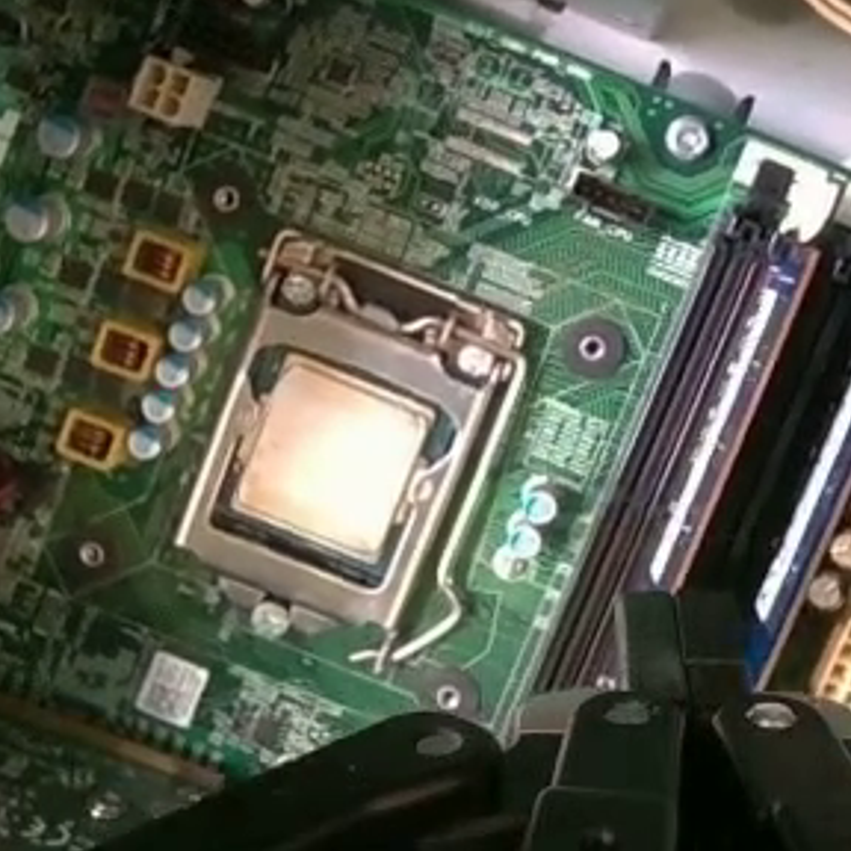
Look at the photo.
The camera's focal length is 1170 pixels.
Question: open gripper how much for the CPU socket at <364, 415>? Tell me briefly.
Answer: The CPU socket at <364, 415> has a width of 51 millimetres.

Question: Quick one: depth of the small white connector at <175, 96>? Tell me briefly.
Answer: From the viewpoint of this photo, the small white connector at <175, 96> is 211 millimetres away.

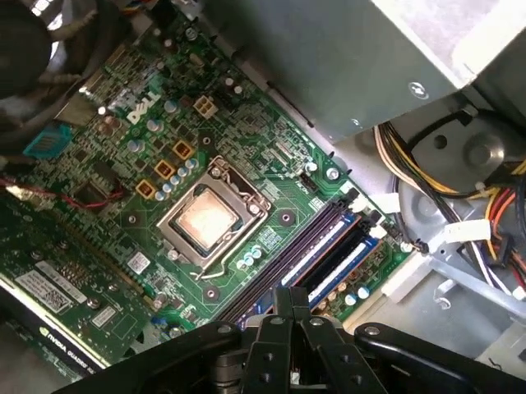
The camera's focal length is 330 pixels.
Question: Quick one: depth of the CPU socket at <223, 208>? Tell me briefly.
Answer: From the viewpoint of this photo, the CPU socket at <223, 208> is 218 millimetres away.

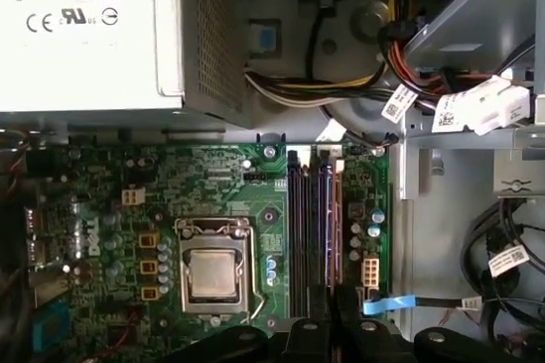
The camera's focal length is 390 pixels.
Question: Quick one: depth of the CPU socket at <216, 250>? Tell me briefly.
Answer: From the viewpoint of this photo, the CPU socket at <216, 250> is 263 millimetres away.

